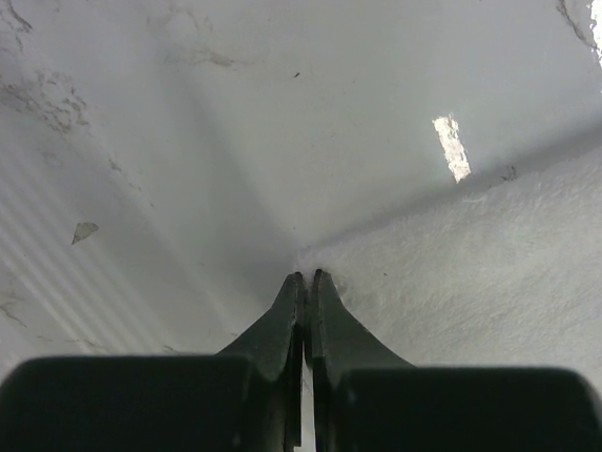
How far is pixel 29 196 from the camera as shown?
14.2cm

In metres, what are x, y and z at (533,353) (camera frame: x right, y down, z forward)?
(0.099, 0.054, 0.170)

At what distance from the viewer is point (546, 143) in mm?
140

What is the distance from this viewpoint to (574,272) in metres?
0.157

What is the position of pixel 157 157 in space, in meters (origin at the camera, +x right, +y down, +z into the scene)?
(-0.048, -0.023, 0.139)

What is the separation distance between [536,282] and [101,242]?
16.5cm

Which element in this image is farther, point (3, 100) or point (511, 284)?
point (511, 284)

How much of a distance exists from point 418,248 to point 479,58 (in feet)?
0.223

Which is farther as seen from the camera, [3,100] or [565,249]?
[565,249]

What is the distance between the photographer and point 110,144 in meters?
0.137

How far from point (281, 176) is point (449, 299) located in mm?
82

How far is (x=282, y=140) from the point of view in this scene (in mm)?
138

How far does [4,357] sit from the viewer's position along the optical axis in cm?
16.2

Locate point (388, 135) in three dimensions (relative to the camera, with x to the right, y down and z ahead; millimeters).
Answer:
(29, -31, 138)

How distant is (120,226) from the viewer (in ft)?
0.481

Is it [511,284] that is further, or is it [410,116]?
[511,284]

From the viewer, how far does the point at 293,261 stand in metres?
0.153

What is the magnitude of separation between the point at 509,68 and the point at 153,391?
0.143m

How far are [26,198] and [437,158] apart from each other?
0.465ft

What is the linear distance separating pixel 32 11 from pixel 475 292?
0.177 meters

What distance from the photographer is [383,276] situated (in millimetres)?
156
